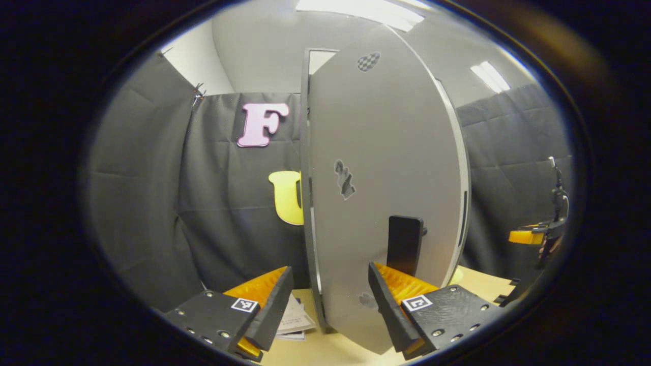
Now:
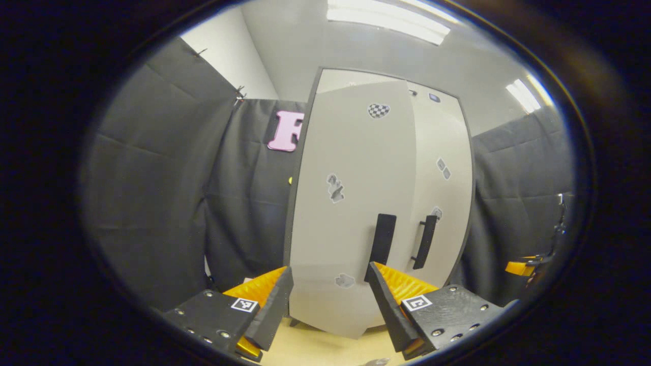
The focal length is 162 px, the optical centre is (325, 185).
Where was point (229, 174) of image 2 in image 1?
[200, 183]
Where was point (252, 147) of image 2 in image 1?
[219, 148]
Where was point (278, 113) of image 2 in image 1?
[245, 106]
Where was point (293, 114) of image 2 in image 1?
[261, 105]
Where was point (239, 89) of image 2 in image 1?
[197, 87]
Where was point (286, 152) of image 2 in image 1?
[260, 148]
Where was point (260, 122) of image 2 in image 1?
[225, 119]
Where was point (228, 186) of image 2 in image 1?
[202, 197]
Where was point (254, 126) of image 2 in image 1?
[219, 124]
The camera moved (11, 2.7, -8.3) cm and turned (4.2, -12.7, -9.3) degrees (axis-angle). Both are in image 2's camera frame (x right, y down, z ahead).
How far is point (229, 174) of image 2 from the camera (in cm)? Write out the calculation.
In image 1: (200, 183)
Lens distortion: too large to triangulate
Depth by eye ~ 87.7 cm
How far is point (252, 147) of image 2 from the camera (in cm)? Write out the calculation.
In image 1: (219, 148)
Lens distortion: too large to triangulate
Depth by eye ~ 95.8 cm
